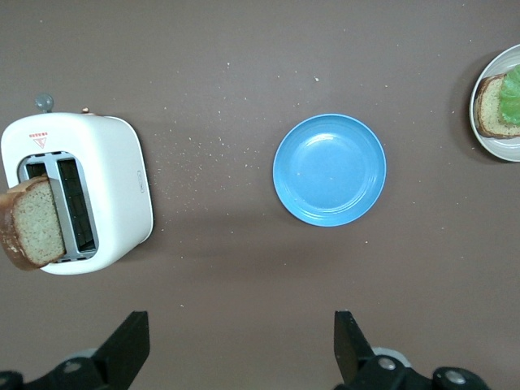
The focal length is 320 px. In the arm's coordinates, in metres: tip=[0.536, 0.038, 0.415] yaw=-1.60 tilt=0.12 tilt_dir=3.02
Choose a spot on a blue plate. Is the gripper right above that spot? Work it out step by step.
Blue plate: pixel (329, 168)
Going straight down, the gripper lands at: (259, 185)
Gap right in the picture ≈ 0.127 m
Gap up in the picture ≈ 0.030 m
Picture right, in the arm's axes = (cos(yaw), sin(yaw)) = (cos(-1.60), sin(-1.60)) = (-0.029, -1.000)
Picture up, in the arm's axes = (-sin(yaw), cos(yaw)) = (1.000, -0.029)
Move = gap right × picture right + gap up × picture up = 0.127 × (-0.029, -1.000) + 0.030 × (1.000, -0.029) = (0.026, -0.128) m
Target = tip + move = (0.536, 0.038) + (0.026, -0.128) = (0.562, -0.090) m
Distance to move = √(0.026² + (-0.128)²) = 0.131 m
Lined up (within 0.02 m)? 0.131 ≥ 0.02, so no
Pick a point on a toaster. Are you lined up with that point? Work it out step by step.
Toaster: pixel (89, 154)
Going straight down, the gripper lands at: (259, 185)
Gap right in the picture ≈ -0.216 m
Gap up in the picture ≈ 0.073 m
Picture right, in the arm's axes = (cos(yaw), sin(yaw)) = (cos(-1.60), sin(-1.60)) = (-0.029, -1.000)
Picture up, in the arm's axes = (-sin(yaw), cos(yaw)) = (1.000, -0.029)
Move = gap right × picture right + gap up × picture up = -0.216 × (-0.029, -1.000) + 0.073 × (1.000, -0.029) = (0.079, 0.214) m
Target = tip + move = (0.536, 0.038) + (0.079, 0.214) = (0.615, 0.252) m
Distance to move = √(0.079² + 0.214²) = 0.228 m
Lined up (within 0.02 m)? 0.228 ≥ 0.02, so no
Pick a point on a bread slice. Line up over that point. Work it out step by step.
Bread slice: pixel (31, 236)
Going straight down, the gripper lands at: (259, 185)
Gap right in the picture ≈ -0.269 m
Gap up in the picture ≈ -0.019 m
Picture right, in the arm's axes = (cos(yaw), sin(yaw)) = (cos(-1.60), sin(-1.60)) = (-0.029, -1.000)
Picture up, in the arm's axes = (-sin(yaw), cos(yaw)) = (1.000, -0.029)
Move = gap right × picture right + gap up × picture up = -0.269 × (-0.029, -1.000) + (-0.019) × (1.000, -0.029) = (-0.011, 0.270) m
Target = tip + move = (0.536, 0.038) + (-0.011, 0.270) = (0.525, 0.308) m
Distance to move = √((-0.011)² + 0.270²) = 0.270 m
Lined up before moving (within 0.02 m)? 0.270 ≥ 0.02, so no
